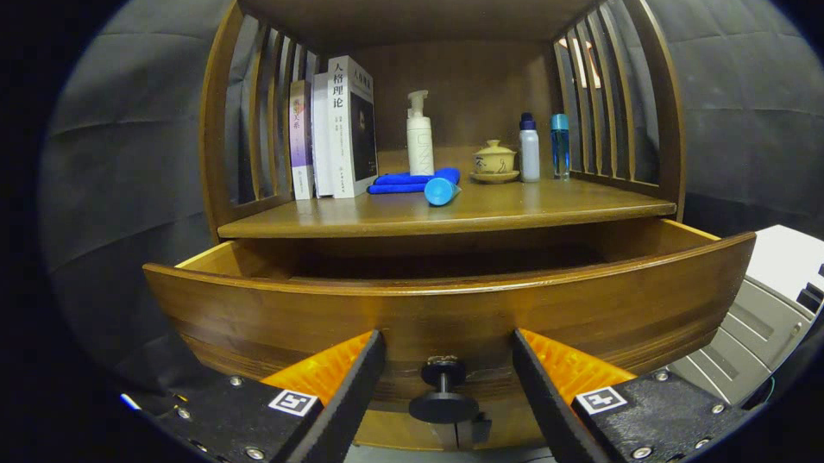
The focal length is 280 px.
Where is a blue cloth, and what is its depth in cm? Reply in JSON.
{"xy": [393, 184], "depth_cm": 44.8}
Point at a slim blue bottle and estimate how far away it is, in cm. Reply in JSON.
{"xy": [562, 155], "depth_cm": 49.6}
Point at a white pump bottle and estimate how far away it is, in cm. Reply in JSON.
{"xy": [420, 138], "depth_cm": 46.8}
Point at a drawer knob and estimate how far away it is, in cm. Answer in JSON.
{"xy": [439, 408], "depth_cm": 10.4}
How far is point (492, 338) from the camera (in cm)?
14.2
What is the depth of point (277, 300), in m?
0.138
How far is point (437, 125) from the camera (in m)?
0.567
